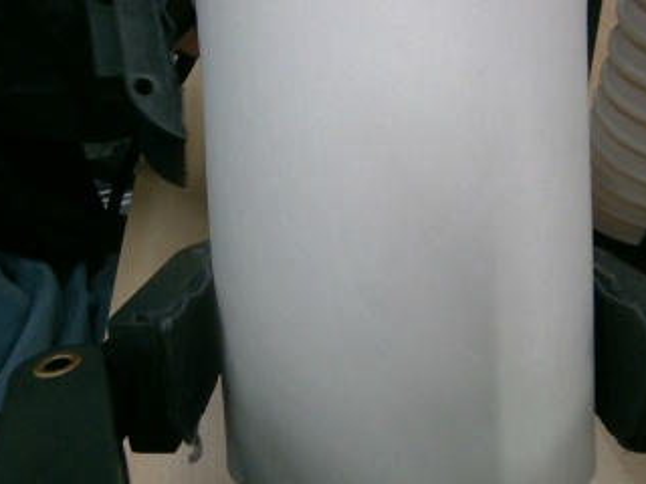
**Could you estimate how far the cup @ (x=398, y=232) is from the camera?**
The cup @ (x=398, y=232) sits 0.059 m from the camera.

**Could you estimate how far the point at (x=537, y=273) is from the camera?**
The point at (x=537, y=273) sits 0.062 m from the camera.

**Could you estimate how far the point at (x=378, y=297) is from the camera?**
The point at (x=378, y=297) sits 0.060 m from the camera.

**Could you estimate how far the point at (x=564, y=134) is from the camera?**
The point at (x=564, y=134) sits 0.063 m from the camera.

